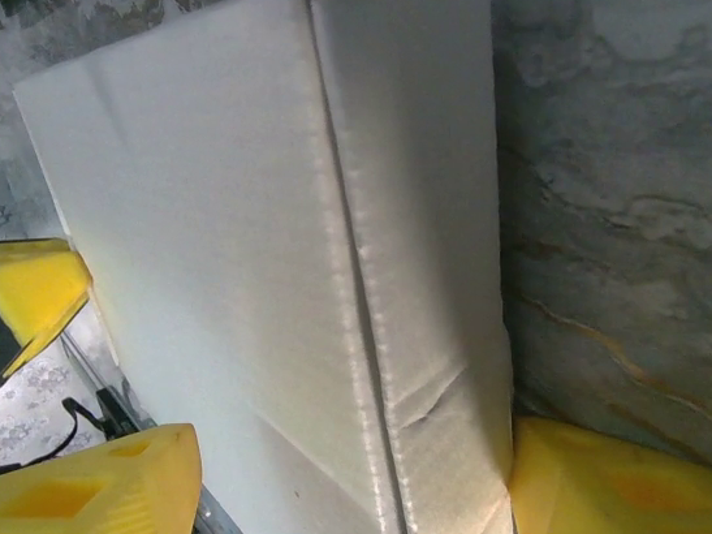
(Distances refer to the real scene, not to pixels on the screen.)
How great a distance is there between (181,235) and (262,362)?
3.2 centimetres

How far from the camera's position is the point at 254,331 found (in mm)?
93

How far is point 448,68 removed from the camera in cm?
6.1

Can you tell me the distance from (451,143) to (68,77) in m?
0.115

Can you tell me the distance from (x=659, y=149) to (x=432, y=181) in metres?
0.028

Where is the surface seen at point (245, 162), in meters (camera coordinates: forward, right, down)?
(0.071, -0.016, -0.015)

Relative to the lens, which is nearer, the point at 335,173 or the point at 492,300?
the point at 335,173

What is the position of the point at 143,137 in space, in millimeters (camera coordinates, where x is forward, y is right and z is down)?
(101, -43, -26)

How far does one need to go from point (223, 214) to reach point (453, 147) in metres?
0.040

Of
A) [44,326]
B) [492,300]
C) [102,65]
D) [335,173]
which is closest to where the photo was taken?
[335,173]

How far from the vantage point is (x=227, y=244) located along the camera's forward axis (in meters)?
0.087

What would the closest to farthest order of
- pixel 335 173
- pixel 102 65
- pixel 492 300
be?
1. pixel 335 173
2. pixel 492 300
3. pixel 102 65

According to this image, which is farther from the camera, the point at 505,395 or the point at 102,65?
the point at 102,65

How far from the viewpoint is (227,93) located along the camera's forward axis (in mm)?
68

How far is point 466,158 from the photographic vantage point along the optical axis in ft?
0.219

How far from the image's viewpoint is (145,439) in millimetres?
84

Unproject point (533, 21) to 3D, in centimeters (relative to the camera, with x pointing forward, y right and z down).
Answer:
(6.8, 2.4, -3.3)

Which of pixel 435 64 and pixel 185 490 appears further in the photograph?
pixel 185 490

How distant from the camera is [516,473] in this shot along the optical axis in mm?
89

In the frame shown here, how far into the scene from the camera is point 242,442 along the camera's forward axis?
13.0cm

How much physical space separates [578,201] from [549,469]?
1.55 inches

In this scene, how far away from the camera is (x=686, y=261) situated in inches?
2.53

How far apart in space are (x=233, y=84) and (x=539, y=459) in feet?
0.233
